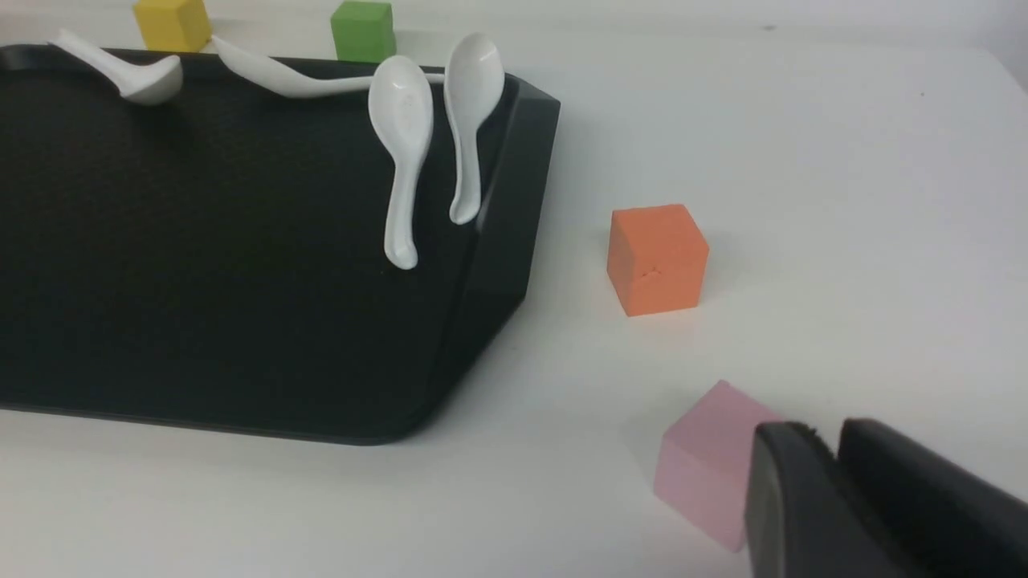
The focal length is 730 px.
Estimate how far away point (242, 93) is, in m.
0.480
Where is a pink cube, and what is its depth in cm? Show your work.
Pixel: (708, 440)
Edge pixels: (693, 522), (734, 388)
Size in the image = √((734 - 693)² + (522 - 388)²) = 140 px
Actual size ≈ 5.0 cm
Depth = focal length · actual size / size in the image = 730 · 5.0 / 140 = 26.1 cm
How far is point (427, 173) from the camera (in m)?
0.416
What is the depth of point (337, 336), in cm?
32.3
